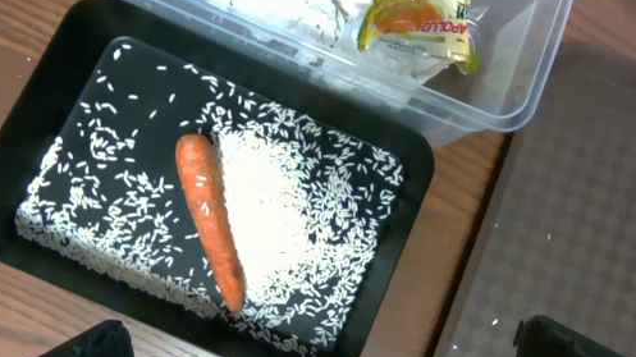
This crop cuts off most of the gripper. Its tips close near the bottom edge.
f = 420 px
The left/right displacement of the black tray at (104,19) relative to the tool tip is 15.7 cm left.
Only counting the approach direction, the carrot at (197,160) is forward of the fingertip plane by 19.5 cm.
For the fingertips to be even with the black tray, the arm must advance 25.2 cm.
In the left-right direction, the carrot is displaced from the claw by 8.4 cm left.
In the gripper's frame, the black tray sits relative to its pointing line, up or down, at 5.4 cm up.
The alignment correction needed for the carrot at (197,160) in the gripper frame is 8.4 cm left and 3.3 cm down.
